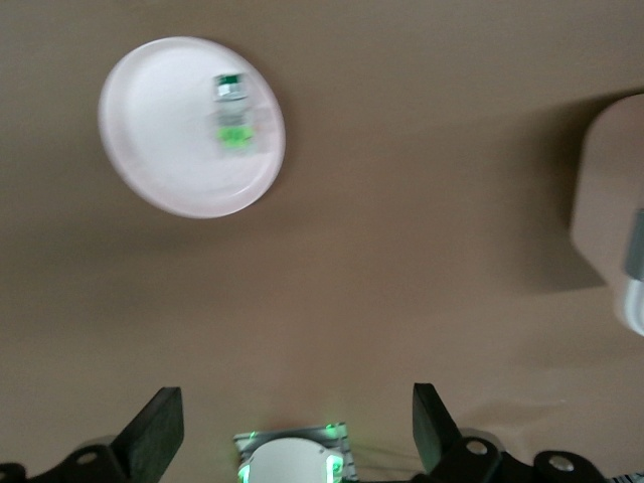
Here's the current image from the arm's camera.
What distance is point (20, 330) from the camera at?
1. 108 cm 2. 54 cm
-> 2. 54 cm
depth from camera for point (153, 202)
1. 25 cm 2. 46 cm 3. 14 cm
-> 2. 46 cm
Can you tell how far point (586, 95) is from the camera?
1. 76 cm 2. 139 cm 3. 23 cm 4. 41 cm
-> 4. 41 cm
Is point (122, 361) further away from the camera than point (405, 56)?
1. Yes 2. No
-> 1. Yes
Estimate how far from the lens point (480, 178) is.
1. 46 cm 2. 78 cm
-> 1. 46 cm
need distance point (586, 95) to point (153, 202)
1. 50 cm 2. 97 cm 3. 25 cm 4. 13 cm
-> 1. 50 cm
What's the range from the camera to point (575, 91)?
1. 95 cm 2. 63 cm 3. 41 cm
-> 3. 41 cm
